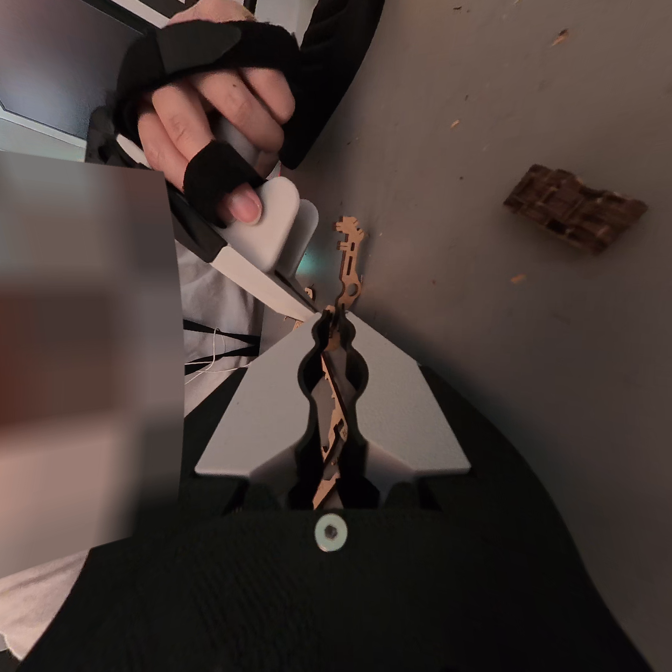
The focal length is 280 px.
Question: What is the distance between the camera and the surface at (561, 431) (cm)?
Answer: 7.4 centimetres

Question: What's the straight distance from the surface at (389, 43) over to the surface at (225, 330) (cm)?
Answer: 31.0 centimetres

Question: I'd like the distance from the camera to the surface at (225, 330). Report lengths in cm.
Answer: 36.2 centimetres

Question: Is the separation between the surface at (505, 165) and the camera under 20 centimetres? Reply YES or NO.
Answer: YES

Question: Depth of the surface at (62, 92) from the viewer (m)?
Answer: 1.498 metres

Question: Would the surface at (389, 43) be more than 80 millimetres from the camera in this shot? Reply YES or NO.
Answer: YES

